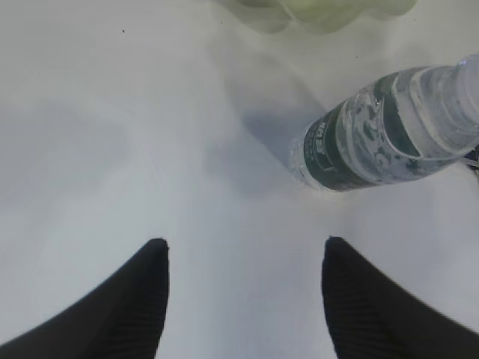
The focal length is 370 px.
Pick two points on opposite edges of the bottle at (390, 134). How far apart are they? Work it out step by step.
True size: about 5.5 cm
Edges: (378, 80), (401, 182)
Size in the image = sqrt((401 - 378)^2 + (182 - 80)^2) = 105 px
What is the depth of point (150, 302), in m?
0.099
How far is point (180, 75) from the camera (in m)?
0.290
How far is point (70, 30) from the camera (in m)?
0.278
